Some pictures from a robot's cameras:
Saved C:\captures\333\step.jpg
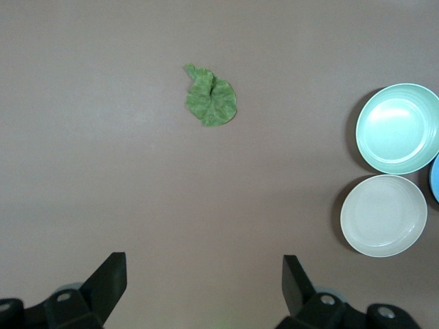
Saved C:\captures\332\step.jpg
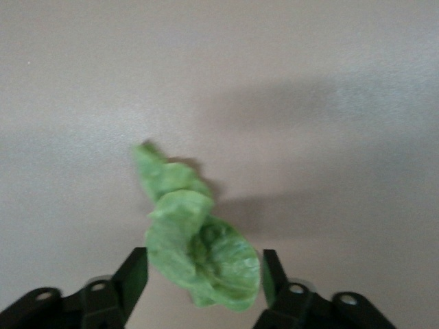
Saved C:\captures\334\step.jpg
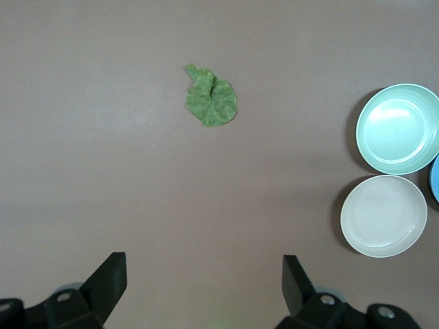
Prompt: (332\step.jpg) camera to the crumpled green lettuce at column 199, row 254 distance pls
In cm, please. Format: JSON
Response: {"answer_cm": 18.5}

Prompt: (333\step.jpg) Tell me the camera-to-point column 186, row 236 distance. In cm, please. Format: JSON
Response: {"answer_cm": 64.4}

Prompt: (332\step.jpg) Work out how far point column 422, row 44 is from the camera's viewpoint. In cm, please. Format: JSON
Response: {"answer_cm": 18.4}

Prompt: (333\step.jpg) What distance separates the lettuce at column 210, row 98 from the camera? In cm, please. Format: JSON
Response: {"answer_cm": 59.0}

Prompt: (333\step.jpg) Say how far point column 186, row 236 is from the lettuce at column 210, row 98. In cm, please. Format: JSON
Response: {"answer_cm": 33.2}

